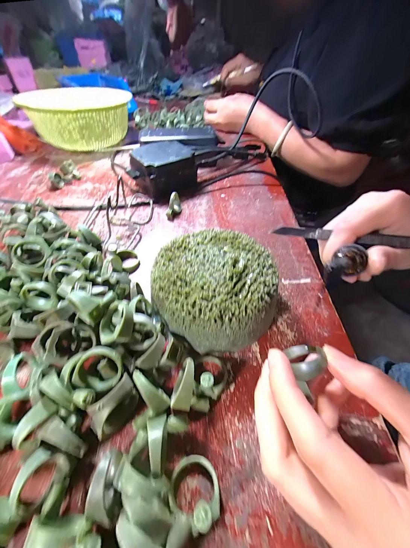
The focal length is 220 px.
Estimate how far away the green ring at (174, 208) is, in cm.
29.4
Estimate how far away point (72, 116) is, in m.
0.39
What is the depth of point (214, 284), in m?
0.17
